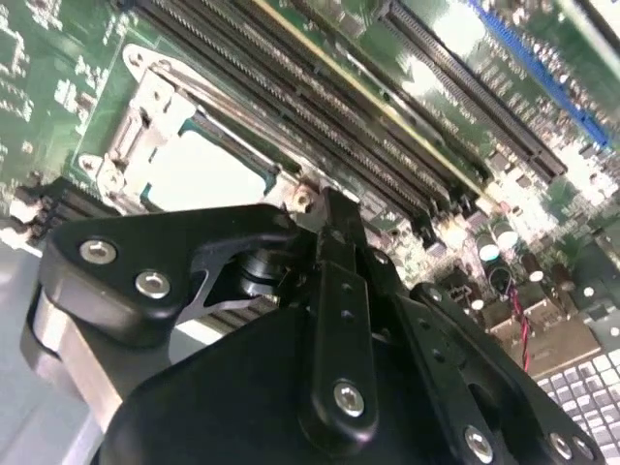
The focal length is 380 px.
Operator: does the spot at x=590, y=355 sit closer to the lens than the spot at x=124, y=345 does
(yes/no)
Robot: No.
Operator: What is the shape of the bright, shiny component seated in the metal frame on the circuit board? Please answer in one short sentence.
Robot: The bright component is roughly rectangular.
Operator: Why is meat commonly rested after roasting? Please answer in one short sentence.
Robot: Resting allows the meat to retain more of its juices when it is carved.
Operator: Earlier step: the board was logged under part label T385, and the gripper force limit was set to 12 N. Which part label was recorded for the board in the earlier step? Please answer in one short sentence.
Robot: The recorded part label was T385.
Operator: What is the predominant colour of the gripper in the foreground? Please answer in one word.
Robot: Black
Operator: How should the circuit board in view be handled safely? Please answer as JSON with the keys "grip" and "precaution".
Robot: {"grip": "hold by the edges", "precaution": "discharge static electricity first and avoid pressing on components"}
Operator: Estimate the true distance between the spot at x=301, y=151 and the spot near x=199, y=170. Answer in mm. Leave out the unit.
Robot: 43
